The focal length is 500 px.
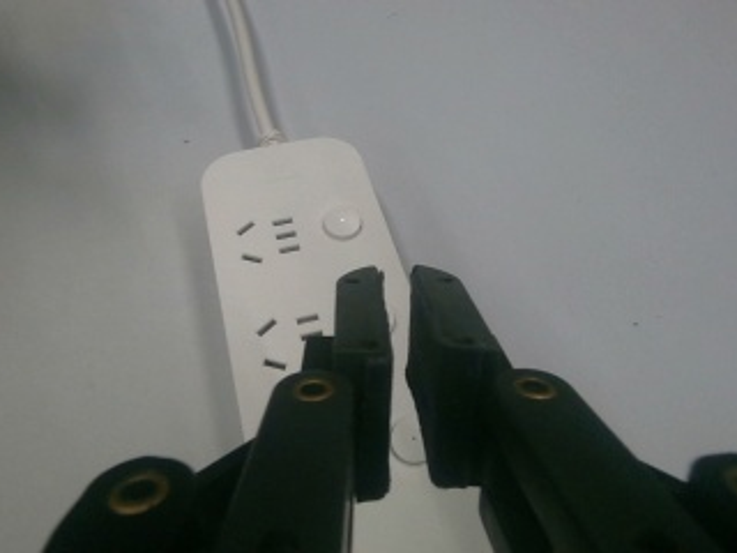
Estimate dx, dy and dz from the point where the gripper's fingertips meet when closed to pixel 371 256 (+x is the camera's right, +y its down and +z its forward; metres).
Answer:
(-0.001, -0.014, 0.077)

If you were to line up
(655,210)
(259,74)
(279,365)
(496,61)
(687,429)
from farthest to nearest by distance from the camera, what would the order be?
1. (496,61)
2. (259,74)
3. (655,210)
4. (687,429)
5. (279,365)

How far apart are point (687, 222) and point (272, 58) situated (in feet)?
0.77

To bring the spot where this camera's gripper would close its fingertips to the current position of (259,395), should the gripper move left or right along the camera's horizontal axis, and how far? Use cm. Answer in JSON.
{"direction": "left", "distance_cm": 3.8}

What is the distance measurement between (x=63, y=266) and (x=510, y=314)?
0.19 metres

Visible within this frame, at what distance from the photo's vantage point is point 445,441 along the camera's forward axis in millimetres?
71

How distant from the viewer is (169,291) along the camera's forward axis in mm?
208

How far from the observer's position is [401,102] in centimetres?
27.5

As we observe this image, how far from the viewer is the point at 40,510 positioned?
0.16 meters

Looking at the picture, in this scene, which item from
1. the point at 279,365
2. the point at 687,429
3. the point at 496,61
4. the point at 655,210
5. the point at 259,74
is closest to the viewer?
the point at 279,365

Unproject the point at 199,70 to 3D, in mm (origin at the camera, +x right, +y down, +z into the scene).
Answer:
(-95, -115, 274)

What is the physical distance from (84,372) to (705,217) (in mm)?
292

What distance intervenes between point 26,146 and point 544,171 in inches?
10.24

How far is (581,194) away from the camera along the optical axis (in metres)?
0.26

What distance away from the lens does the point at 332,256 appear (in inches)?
7.38

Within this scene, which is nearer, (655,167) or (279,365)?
(279,365)

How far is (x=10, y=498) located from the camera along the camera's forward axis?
165 millimetres

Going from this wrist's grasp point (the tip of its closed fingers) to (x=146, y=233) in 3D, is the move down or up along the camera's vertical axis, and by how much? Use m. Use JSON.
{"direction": "up", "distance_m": 0.026}

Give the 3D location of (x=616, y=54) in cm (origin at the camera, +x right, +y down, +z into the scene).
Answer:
(15.0, -13.5, 31.1)

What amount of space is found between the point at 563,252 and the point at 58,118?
25.9 centimetres

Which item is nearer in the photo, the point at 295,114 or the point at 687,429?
the point at 687,429

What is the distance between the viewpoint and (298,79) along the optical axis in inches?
10.91

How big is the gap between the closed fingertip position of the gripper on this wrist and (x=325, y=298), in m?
0.07

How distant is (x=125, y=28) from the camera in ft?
0.94

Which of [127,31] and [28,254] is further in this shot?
[127,31]

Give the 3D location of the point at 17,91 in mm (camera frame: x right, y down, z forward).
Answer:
(-187, -99, 254)

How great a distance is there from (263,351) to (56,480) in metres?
0.09
